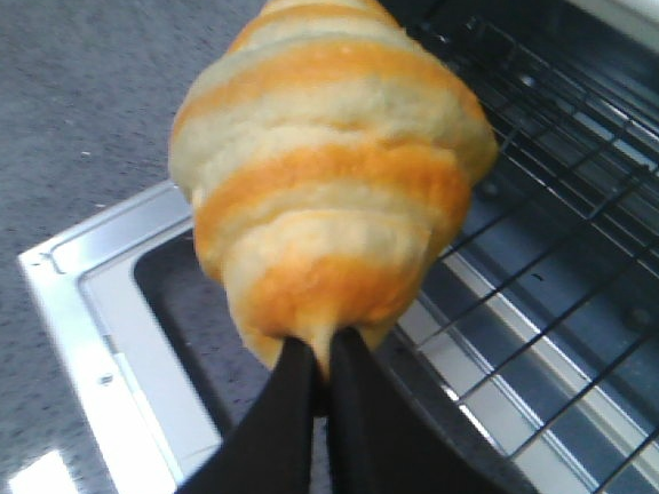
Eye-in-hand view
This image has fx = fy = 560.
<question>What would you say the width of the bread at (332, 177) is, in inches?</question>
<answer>3 in</answer>
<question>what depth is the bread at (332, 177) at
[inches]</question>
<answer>4 in</answer>
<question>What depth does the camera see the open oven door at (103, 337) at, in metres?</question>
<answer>0.25 m</answer>
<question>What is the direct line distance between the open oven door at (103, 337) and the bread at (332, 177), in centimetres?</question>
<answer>19 cm</answer>
